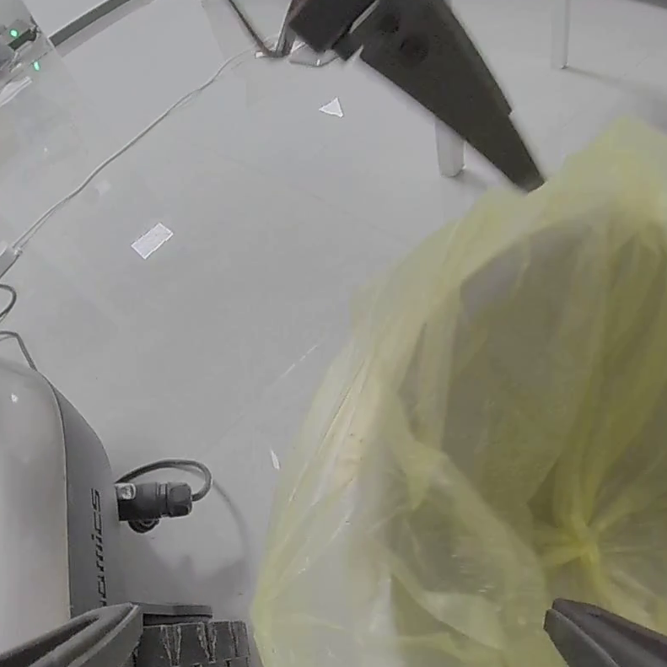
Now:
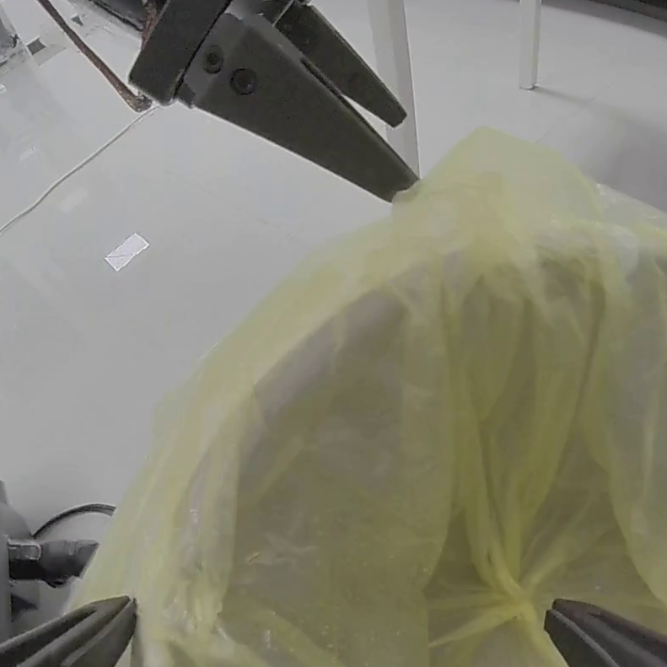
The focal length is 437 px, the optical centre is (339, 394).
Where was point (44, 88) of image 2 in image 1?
[66, 82]
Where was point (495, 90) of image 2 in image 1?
[528, 70]
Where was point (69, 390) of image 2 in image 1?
[134, 358]
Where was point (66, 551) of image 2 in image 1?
[158, 491]
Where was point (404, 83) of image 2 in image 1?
hidden
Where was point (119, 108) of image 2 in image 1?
[154, 94]
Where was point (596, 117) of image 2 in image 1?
[626, 96]
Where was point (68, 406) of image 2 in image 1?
[134, 372]
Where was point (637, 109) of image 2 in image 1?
[664, 87]
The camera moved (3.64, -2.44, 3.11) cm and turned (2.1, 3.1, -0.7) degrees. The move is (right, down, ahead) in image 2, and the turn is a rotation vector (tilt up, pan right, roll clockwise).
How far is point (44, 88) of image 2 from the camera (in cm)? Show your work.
In image 1: (66, 82)
Lens distortion: too large to triangulate
Depth by eye ≈ 136.6 cm
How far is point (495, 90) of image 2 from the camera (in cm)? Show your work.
In image 1: (528, 70)
Lens distortion: too large to triangulate
Depth by eye ≈ 60.9 cm
